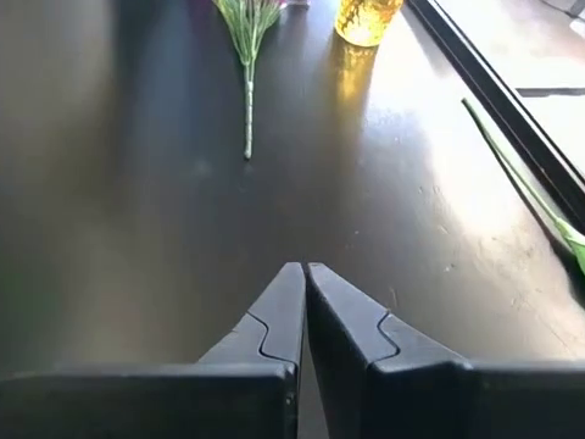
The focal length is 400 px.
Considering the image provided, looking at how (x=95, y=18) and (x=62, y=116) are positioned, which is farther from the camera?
(x=95, y=18)

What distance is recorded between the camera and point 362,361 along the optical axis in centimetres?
6.4

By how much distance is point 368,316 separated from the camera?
0.245 ft

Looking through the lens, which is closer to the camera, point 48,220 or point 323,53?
point 48,220

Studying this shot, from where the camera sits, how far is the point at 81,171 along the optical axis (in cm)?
29.7

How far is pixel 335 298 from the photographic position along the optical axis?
0.083 metres

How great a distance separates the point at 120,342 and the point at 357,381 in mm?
213

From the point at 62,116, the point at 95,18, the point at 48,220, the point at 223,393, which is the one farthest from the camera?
the point at 95,18

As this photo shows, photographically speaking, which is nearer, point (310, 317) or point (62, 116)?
point (310, 317)

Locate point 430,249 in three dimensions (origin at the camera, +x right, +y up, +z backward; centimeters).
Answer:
(11.2, -2.4, -32.9)

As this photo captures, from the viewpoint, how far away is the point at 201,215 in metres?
0.300

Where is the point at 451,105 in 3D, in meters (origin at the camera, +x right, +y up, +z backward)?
(0.176, 0.126, -0.445)

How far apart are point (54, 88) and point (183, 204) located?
168mm

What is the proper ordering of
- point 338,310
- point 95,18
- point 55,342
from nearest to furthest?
1. point 338,310
2. point 55,342
3. point 95,18

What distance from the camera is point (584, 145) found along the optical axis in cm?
190.5

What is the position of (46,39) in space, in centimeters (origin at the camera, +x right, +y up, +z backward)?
(-23.8, 17.5, -36.8)

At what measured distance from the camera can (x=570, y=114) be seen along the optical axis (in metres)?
2.030

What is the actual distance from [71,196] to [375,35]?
374 millimetres

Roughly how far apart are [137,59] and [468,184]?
0.342m

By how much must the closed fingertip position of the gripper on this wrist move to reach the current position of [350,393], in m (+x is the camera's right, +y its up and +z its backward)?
(0.005, -0.013, 0.039)

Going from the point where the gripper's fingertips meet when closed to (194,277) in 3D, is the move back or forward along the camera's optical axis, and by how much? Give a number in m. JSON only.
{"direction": "forward", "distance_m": 0.162}

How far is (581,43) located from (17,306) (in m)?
3.164

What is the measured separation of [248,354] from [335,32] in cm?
49.1

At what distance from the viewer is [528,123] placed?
0.425m

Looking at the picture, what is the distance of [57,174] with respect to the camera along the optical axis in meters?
0.290

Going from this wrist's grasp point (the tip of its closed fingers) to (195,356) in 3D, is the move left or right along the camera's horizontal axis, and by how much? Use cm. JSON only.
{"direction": "left", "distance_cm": 6.5}

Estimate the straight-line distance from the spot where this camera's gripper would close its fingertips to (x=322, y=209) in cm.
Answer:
22.0
